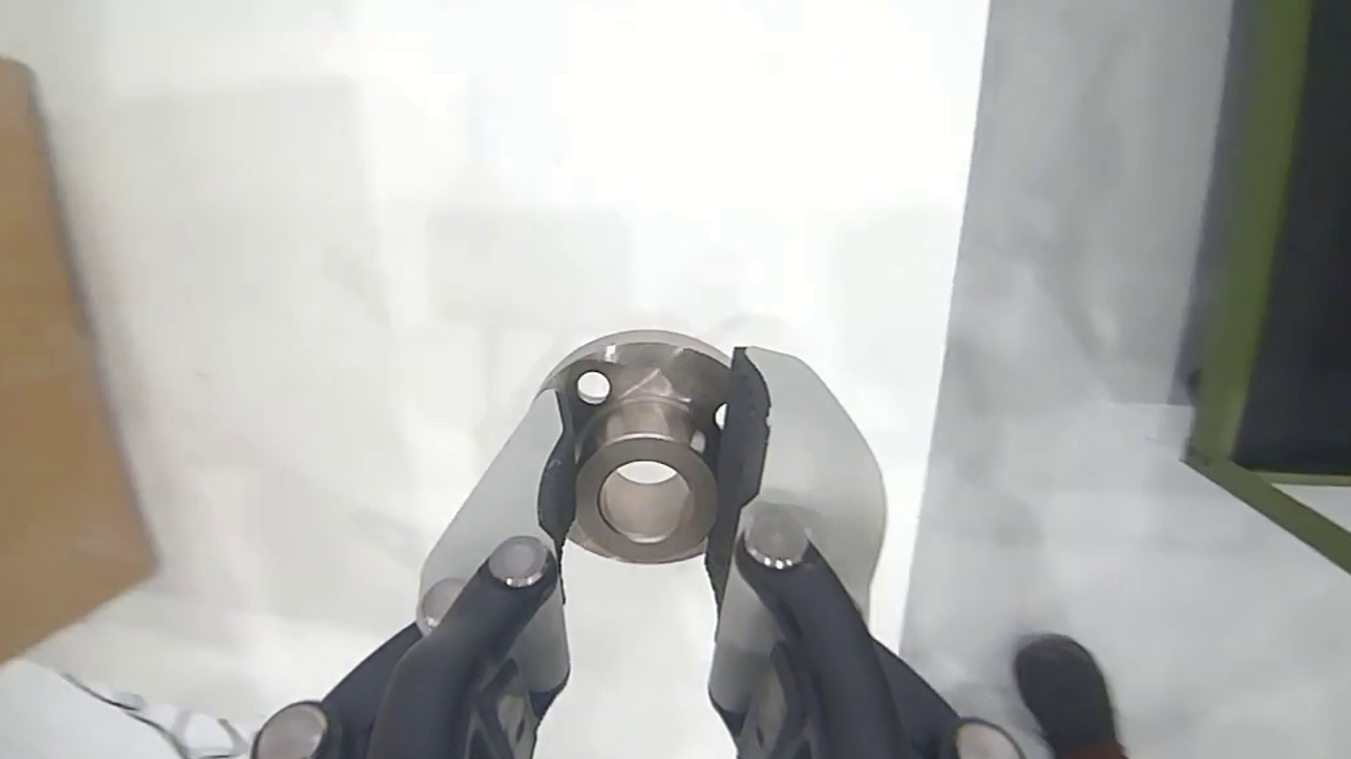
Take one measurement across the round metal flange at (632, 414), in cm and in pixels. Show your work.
Real size ≈ 4.8 cm
Edges: (618, 559), (641, 332)
Apparent size = √((641 - 618)² + (559 - 332)²) = 228 px
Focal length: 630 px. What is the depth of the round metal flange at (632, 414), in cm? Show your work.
Distance = focal length · real size / apparent size = 630 · 4.8 / 228 = 13.3 cm
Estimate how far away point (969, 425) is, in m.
0.772
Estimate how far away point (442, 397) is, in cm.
23.7
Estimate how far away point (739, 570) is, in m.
0.085
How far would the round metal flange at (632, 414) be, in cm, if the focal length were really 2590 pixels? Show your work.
Distance = focal length · real size / apparent size = 2590 · 4.8 / 228 = 54.5 cm
